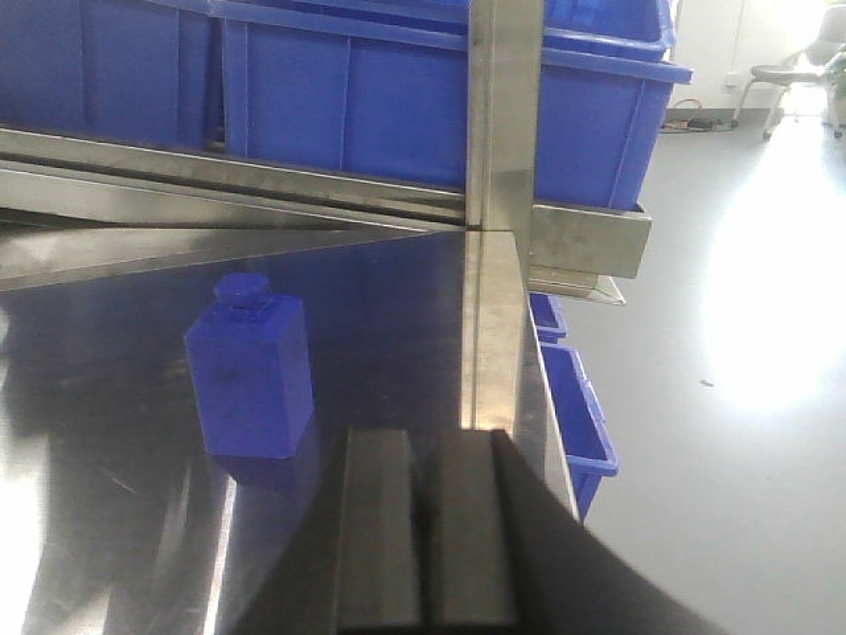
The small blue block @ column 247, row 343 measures 5.6 centimetres across.
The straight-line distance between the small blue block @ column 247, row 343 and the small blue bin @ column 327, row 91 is 42.3 centimetres.
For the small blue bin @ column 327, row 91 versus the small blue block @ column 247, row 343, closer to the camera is the small blue block.
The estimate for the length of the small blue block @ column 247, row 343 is 8.9 centimetres.
